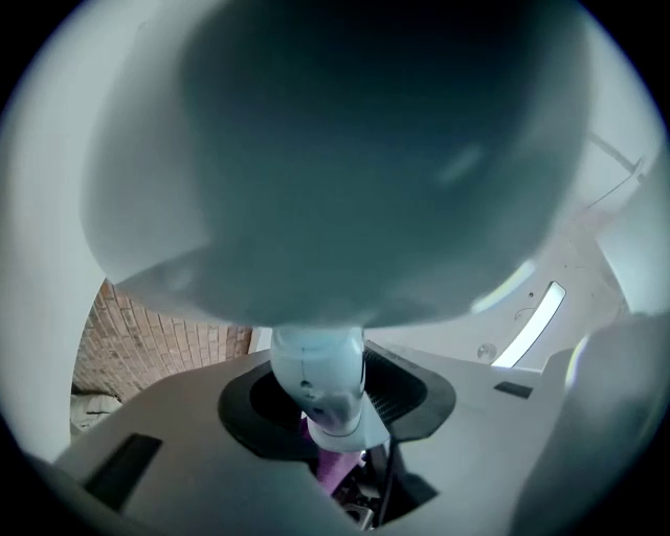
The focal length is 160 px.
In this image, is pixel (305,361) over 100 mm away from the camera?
no
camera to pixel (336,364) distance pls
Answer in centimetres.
about 6.8 cm
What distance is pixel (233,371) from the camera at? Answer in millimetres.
about 63 mm
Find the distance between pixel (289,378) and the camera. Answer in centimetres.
about 6.7 cm
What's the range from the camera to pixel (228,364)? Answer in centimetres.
about 6.7 cm
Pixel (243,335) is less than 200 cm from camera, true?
yes
